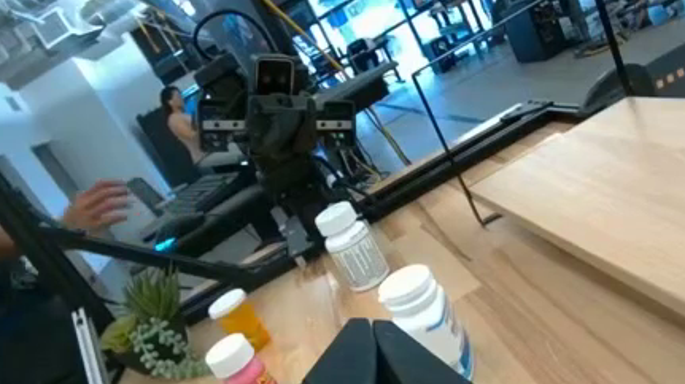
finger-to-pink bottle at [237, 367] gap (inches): 13.3
